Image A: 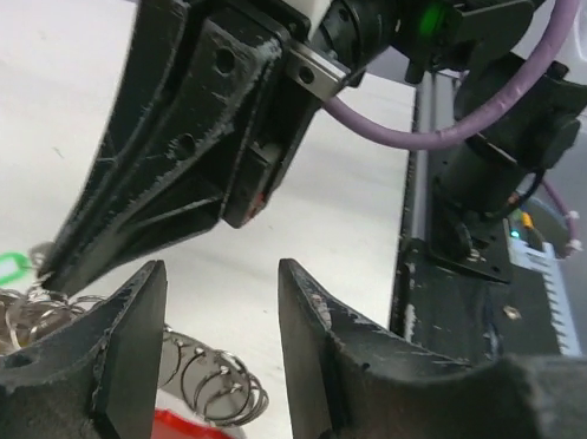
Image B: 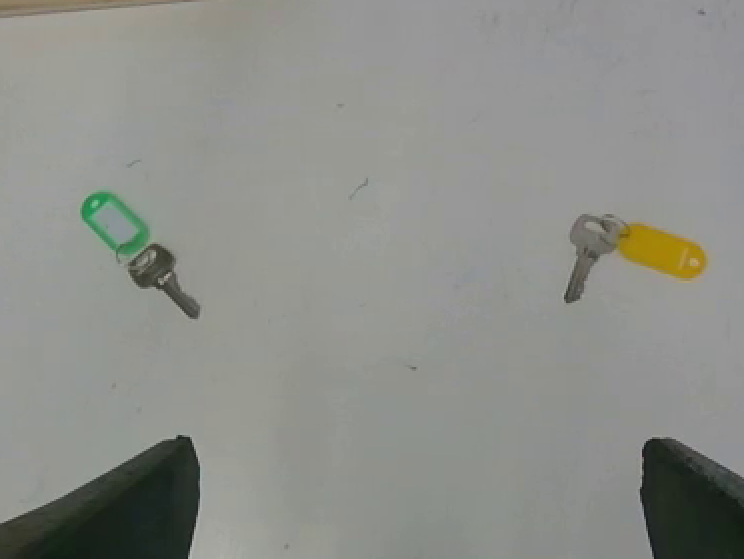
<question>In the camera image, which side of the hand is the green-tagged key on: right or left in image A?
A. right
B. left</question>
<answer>B. left</answer>
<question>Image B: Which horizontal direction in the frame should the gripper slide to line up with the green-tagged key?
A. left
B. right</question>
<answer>A. left</answer>
